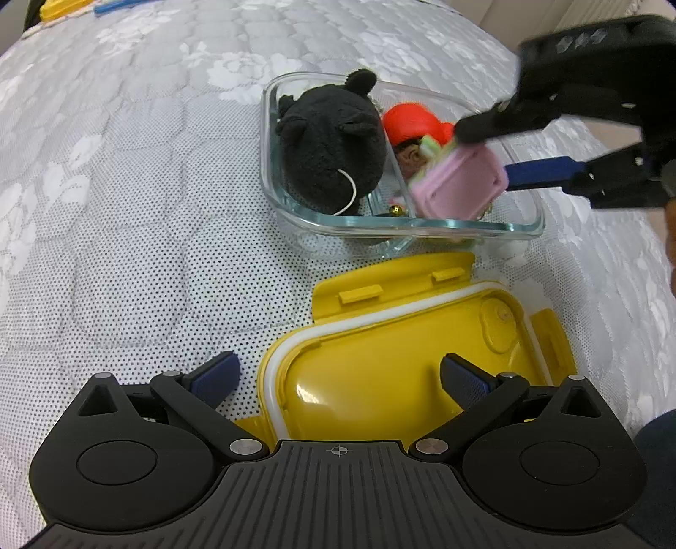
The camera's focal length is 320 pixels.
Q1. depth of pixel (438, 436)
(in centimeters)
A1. 6.5 centimeters

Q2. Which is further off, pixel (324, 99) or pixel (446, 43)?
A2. pixel (446, 43)

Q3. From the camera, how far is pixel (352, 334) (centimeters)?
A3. 17.0 centimeters

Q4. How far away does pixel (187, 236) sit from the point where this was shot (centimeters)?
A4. 17.5 centimeters

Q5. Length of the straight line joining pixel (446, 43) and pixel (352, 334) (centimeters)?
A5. 64.8 centimeters

